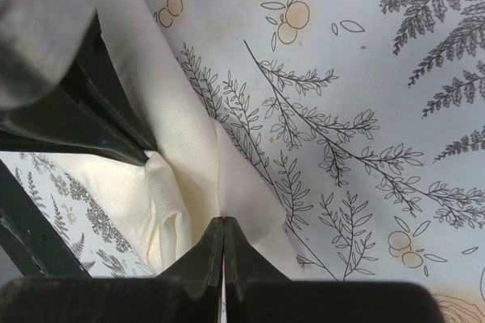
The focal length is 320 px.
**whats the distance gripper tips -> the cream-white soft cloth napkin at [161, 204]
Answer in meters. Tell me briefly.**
The cream-white soft cloth napkin at [161, 204] lies roughly 0.039 m from the fingertips.

